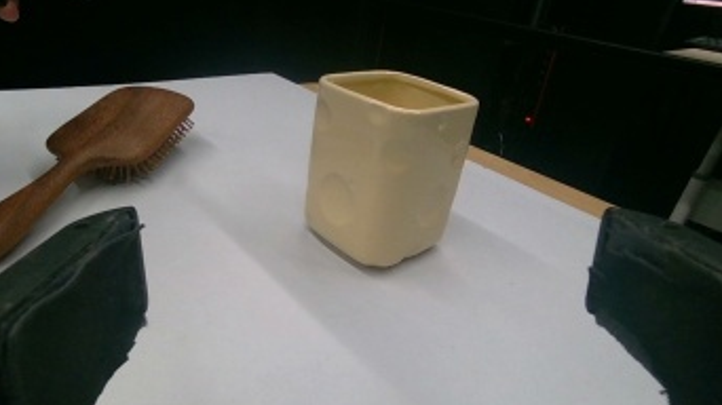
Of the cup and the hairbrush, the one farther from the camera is the hairbrush.
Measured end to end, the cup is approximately 13.9 cm.
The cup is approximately 9.5 cm in width.
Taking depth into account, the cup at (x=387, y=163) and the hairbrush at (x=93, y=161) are 21.6 cm apart.
